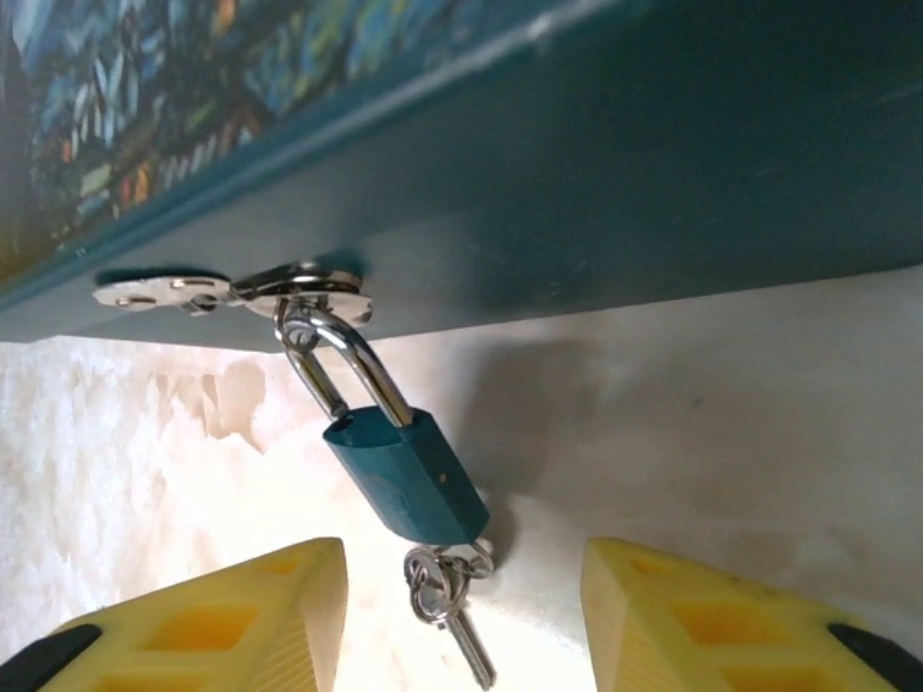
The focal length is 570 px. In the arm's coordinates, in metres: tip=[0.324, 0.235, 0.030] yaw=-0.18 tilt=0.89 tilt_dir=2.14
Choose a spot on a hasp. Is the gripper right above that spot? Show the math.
Hasp: at (238, 289)
Going straight down, the gripper lands at: (528, 549)
Gap right in the picture ≈ -0.004 m
Gap up in the picture ≈ 0.040 m
Picture right, in the arm's axes = (cos(yaw), sin(yaw)) = (cos(-0.18), sin(-0.18)) = (0.984, -0.179)
Picture up, in the arm's axes = (-sin(yaw), cos(yaw)) = (0.179, 0.984)
Move = gap right × picture right + gap up × picture up = -0.004 × (0.984, -0.179) + 0.040 × (0.179, 0.984) = (0.003, 0.040) m
Goal = tip + move = (0.324, 0.235) + (0.003, 0.040) = (0.327, 0.275) m
Distance to move = √(0.003² + 0.040²) = 0.040 m
Lined up (within 0.02 m)? 0.040 ≥ 0.02, so no
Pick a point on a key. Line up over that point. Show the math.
Key: at (467, 645)
Going straight down, the gripper lands at: (528, 549)
Gap right in the picture ≈ -0.015 m
Gap up in the picture ≈ -0.020 m
Picture right, in the arm's axes = (cos(yaw), sin(yaw)) = (cos(-0.18), sin(-0.18)) = (0.984, -0.179)
Picture up, in the arm's axes = (-sin(yaw), cos(yaw)) = (0.179, 0.984)
Move = gap right × picture right + gap up × picture up = -0.015 × (0.984, -0.179) + (-0.020) × (0.179, 0.984) = (-0.018, -0.017) m
Goal = tip + move = (0.324, 0.235) + (-0.018, -0.017) = (0.306, 0.218) m
Distance to move = √((-0.018)² + (-0.017)²) = 0.025 m
Lined up to begin with (within 0.02 m)? 0.025 ≥ 0.02, so no
